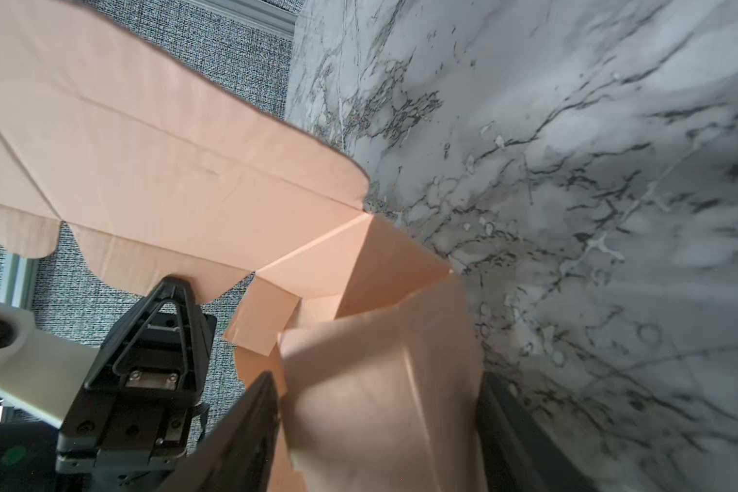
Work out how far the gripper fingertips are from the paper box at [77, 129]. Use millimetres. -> 119
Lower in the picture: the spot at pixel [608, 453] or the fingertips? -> the spot at pixel [608, 453]
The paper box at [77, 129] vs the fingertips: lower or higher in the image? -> higher
